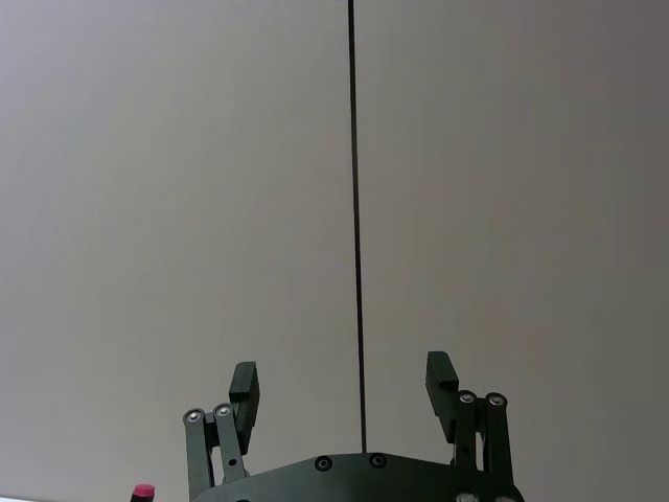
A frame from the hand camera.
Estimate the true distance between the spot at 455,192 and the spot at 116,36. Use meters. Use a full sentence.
The actual distance between the spot at 455,192 and the spot at 116,36 is close to 0.306 m.
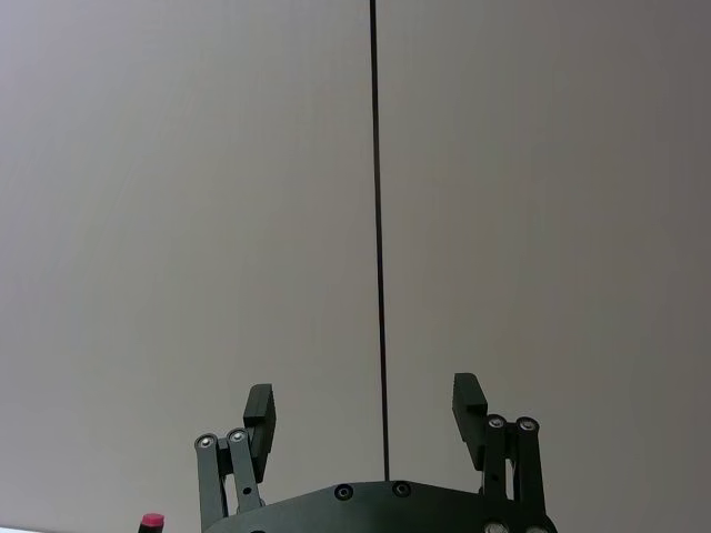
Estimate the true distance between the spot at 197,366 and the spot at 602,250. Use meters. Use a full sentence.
The actual distance between the spot at 197,366 and the spot at 602,250 is close to 0.346 m.
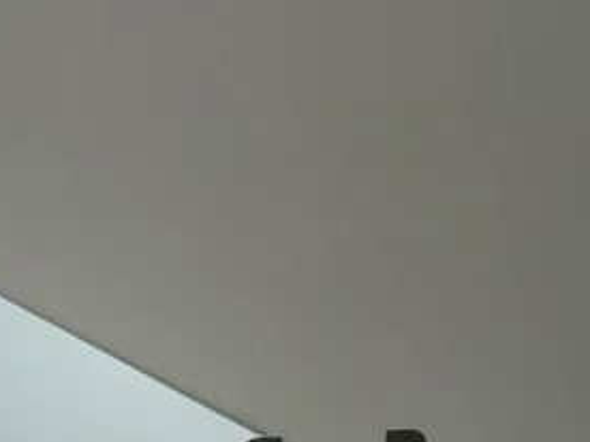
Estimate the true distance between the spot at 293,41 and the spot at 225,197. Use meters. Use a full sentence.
The actual distance between the spot at 293,41 and the spot at 225,197 is close to 0.104 m.
